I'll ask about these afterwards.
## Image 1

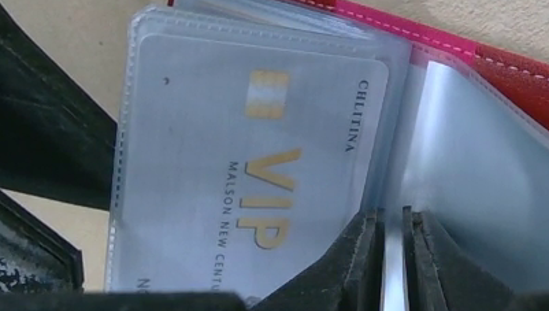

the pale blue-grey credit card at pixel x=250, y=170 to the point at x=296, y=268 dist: 0.029 meters
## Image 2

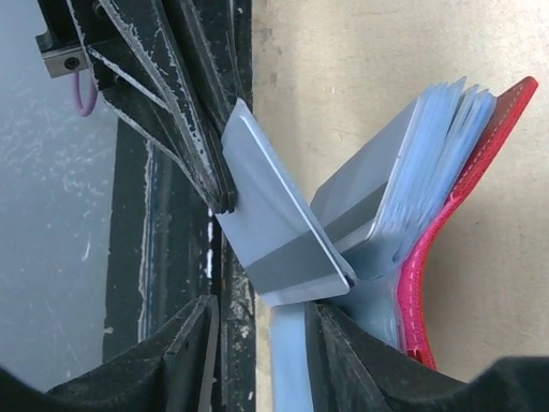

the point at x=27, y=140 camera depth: 0.505 meters
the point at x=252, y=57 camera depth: 0.329 meters
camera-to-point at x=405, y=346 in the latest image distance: 0.118 meters
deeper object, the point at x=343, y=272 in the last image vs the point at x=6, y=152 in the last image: the point at x=6, y=152 in the last image
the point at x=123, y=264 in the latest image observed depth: 0.365 meters
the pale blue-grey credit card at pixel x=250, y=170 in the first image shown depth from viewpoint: 0.141 meters
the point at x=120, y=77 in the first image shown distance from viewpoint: 0.225 meters
